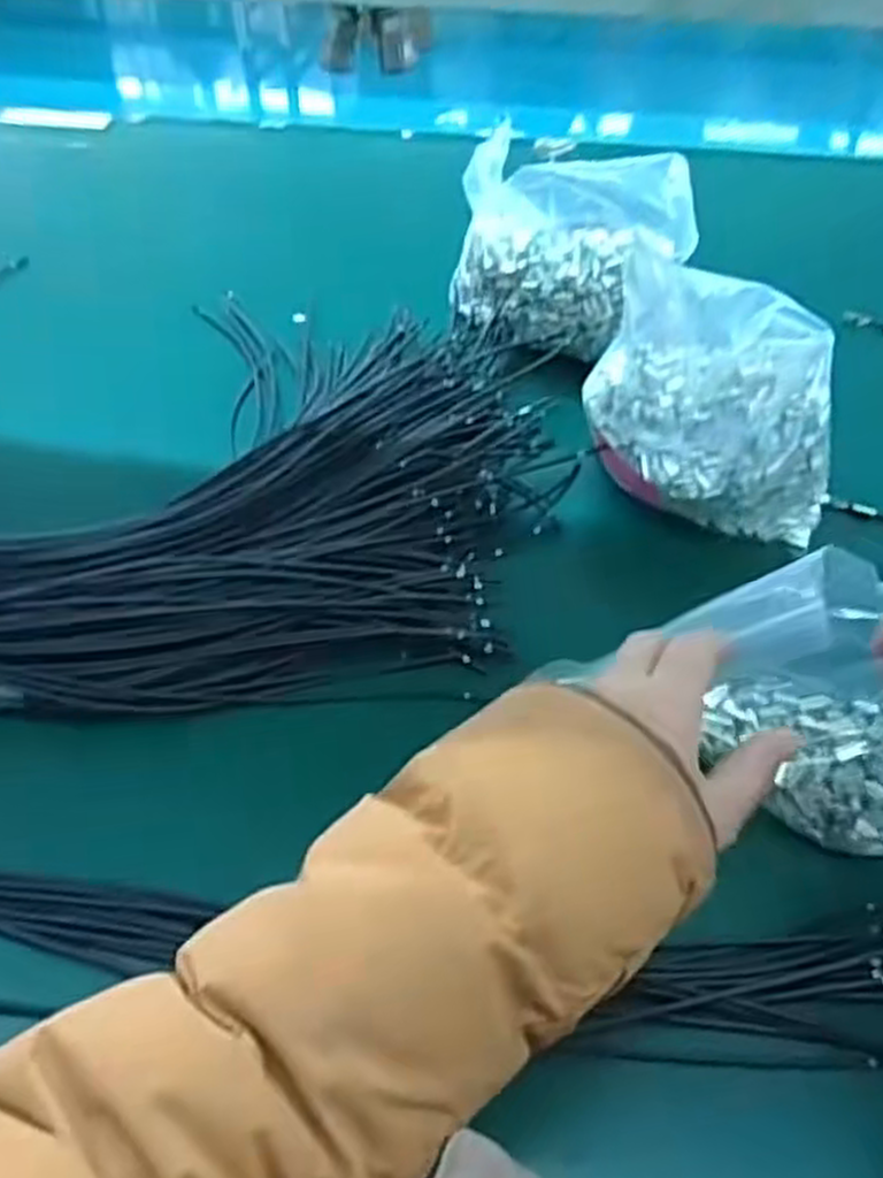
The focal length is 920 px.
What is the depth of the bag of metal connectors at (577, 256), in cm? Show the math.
Edge pixels: (462, 243), (697, 243)
Real size ≈ 19.5 cm
Size in the image = 697 - 462 = 235 px
Distance from the camera = focal length · real size / size in the image = 920 · 19.5 / 235 = 76.3 cm
